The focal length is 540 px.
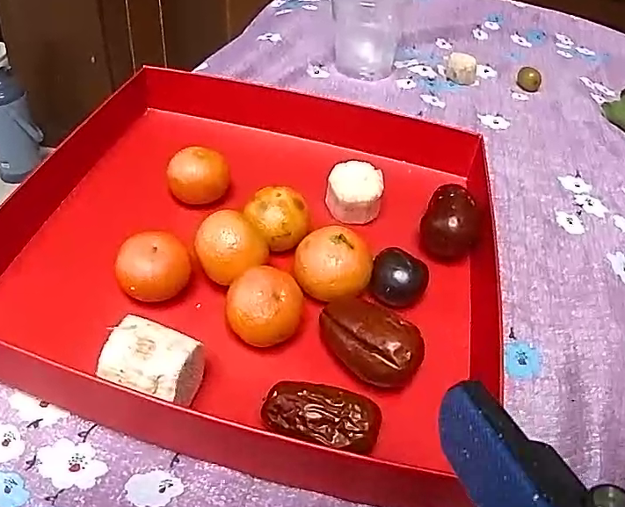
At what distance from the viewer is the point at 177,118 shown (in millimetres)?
355

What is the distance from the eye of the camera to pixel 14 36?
4.691 ft

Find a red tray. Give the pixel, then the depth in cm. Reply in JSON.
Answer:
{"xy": [58, 249], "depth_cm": 25.4}

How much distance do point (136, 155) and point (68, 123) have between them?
4.914 ft

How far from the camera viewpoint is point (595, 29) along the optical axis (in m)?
0.643

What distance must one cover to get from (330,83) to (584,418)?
0.331 meters

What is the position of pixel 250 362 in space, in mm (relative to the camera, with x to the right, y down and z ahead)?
(-26, 46, 225)

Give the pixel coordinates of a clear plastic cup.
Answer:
(367,25)

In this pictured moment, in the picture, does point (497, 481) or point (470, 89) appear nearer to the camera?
point (497, 481)

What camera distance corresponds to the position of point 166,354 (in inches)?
7.14

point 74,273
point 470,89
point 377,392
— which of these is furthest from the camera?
point 470,89

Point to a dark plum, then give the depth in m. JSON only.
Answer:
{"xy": [398, 277], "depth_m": 0.249}

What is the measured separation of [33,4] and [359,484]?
1.649 m

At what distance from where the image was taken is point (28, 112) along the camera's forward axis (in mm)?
1448

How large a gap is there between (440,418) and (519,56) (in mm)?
538

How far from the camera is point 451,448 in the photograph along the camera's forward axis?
109 millimetres

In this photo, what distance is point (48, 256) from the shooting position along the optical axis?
0.817 ft

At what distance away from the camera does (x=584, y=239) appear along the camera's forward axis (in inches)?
12.52

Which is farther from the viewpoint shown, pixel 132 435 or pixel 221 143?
pixel 221 143

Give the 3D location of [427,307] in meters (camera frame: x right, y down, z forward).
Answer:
(0.057, 0.026, 0.262)
